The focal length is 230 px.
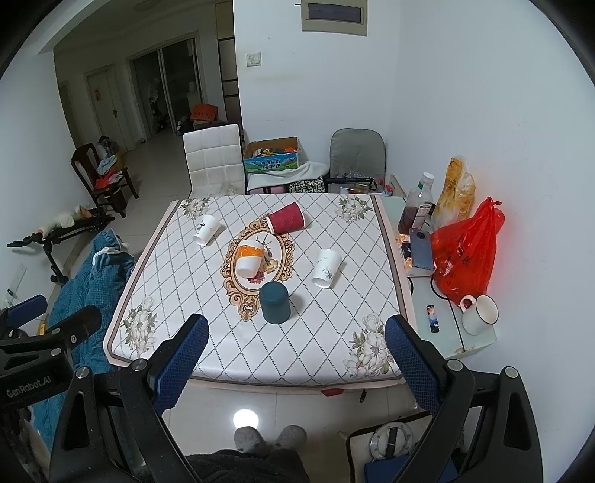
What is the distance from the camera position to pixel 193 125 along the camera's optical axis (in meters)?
3.47

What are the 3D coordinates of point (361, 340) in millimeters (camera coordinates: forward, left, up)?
(512, -160, -215)

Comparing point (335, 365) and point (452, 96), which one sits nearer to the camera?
point (335, 365)

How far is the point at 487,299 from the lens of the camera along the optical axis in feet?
1.52

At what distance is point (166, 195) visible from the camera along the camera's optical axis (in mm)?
2247

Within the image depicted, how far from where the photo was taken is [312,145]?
1454 millimetres

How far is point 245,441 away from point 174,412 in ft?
1.46

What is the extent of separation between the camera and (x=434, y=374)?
6.9cm

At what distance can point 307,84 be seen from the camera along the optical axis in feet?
3.72

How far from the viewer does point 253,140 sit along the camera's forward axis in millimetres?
1438

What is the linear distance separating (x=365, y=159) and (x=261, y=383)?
144.5cm

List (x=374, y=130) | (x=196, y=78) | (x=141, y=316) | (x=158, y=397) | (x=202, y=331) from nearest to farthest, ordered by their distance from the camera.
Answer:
(x=158, y=397) → (x=202, y=331) → (x=141, y=316) → (x=374, y=130) → (x=196, y=78)

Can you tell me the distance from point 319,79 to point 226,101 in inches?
120.66

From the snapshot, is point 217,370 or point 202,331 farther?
point 217,370

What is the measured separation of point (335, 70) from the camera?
104.6 centimetres

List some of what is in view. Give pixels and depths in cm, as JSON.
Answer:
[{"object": "cardboard box", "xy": [272, 161], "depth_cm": 130.9}]

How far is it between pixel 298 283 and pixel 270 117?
1203mm

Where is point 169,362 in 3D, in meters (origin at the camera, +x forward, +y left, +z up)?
(0.076, 0.052, -0.045)
